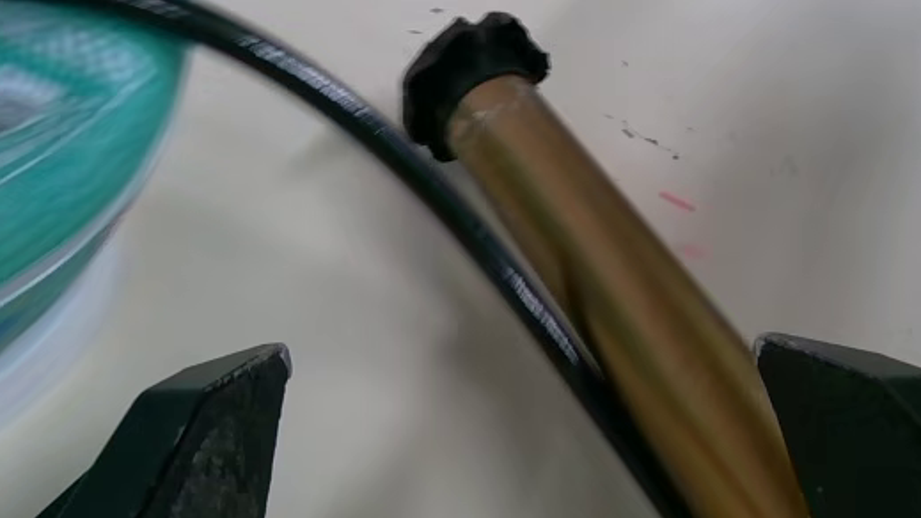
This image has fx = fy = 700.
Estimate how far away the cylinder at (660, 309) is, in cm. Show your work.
Physical size ≈ 2.7 cm
Edge pixels: (594, 356), (697, 283)
Size in pixels = √((697 − 594)² + (356 − 283)²) = 126 px
Depth = focal length × physical size / size in pixels = 700 × 2.7 / 126 = 15.0 cm
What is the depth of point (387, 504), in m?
0.146
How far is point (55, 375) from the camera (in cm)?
15.5
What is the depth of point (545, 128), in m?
0.177
